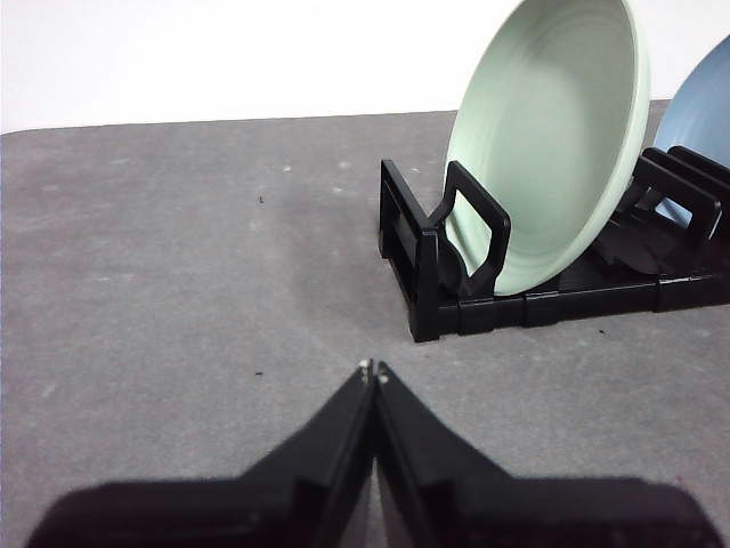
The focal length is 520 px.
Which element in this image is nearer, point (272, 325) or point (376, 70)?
point (272, 325)

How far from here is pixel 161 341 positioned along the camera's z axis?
323mm

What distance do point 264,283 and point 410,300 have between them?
0.365 ft

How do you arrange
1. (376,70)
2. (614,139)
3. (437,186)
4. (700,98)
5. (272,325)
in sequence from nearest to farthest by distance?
(614,139) < (272,325) < (700,98) < (437,186) < (376,70)

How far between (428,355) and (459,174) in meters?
0.139

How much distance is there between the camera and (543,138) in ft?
1.143

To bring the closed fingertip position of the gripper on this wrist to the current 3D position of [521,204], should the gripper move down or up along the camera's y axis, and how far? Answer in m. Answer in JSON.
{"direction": "up", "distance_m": 0.078}

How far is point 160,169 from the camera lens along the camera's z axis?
22.05 inches

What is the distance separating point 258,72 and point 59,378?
1.717 feet

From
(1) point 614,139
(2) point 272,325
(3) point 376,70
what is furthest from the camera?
(3) point 376,70

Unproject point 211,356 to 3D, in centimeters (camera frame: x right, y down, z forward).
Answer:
(-9.8, 4.9, 31.3)

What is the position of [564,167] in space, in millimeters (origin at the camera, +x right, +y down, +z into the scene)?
(118, -67, 322)

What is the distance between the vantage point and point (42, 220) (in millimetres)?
456

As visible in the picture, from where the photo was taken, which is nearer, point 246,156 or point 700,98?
point 700,98

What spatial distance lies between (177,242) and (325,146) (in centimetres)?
25.9

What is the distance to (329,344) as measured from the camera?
0.324m

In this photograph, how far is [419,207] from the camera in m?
0.325

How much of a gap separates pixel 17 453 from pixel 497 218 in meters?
0.285

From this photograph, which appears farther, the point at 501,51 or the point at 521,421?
the point at 501,51

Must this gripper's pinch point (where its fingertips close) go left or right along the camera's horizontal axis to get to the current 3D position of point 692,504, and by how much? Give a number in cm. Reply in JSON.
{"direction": "right", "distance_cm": 3.3}

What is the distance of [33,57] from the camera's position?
0.639 m

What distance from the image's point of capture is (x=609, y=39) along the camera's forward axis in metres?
0.290

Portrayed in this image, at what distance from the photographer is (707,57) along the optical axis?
1.438 feet

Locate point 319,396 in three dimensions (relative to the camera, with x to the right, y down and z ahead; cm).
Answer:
(-3.0, 6.8, 28.8)

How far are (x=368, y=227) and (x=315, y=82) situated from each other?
0.355 metres

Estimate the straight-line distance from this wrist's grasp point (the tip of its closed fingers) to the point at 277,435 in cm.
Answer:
15.9

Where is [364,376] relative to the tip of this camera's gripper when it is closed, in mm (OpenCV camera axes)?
(-3, -6, -3)
